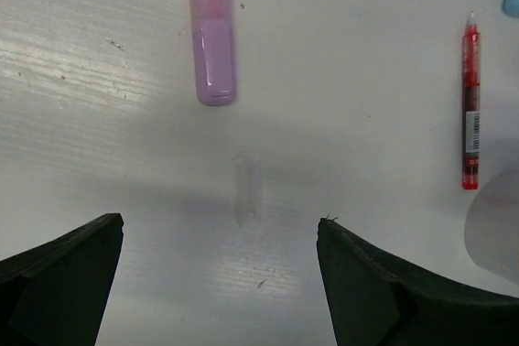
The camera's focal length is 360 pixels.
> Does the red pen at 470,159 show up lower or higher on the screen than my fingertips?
Higher.
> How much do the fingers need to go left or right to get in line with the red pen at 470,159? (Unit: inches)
7.0 inches right.
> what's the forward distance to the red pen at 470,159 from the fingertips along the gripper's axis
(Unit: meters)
0.098 meters.
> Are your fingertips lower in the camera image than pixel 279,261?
No.
